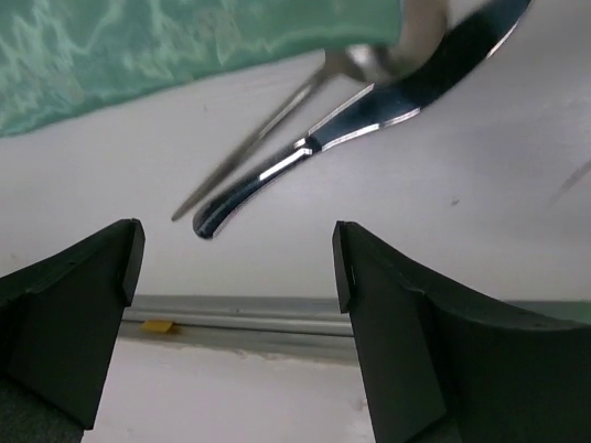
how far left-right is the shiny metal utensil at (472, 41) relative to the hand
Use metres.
0.094 right
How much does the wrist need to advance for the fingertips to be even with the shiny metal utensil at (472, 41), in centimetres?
7.2
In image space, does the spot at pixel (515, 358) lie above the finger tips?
no
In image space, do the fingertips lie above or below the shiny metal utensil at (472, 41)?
below
